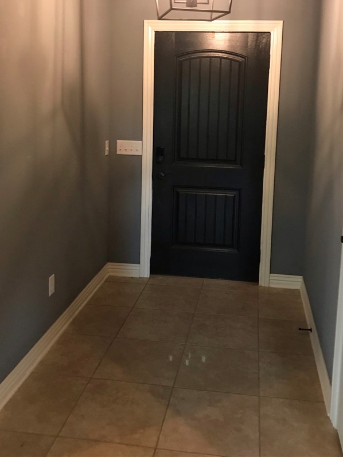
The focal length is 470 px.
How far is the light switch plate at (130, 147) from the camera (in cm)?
394.8
